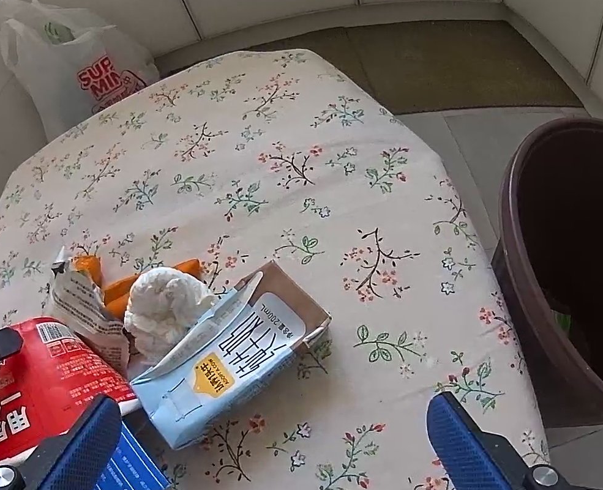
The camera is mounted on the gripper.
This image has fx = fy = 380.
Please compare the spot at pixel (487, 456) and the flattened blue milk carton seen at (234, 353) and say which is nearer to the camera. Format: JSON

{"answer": "spot at pixel (487, 456)"}

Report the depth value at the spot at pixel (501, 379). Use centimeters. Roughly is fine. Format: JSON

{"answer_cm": 20}

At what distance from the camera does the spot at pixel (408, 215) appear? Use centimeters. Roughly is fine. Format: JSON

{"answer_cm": 27}

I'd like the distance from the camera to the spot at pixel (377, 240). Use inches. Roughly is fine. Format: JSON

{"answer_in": 10}

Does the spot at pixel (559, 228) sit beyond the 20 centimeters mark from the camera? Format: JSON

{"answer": true}

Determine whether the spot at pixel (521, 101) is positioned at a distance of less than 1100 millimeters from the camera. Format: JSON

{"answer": true}

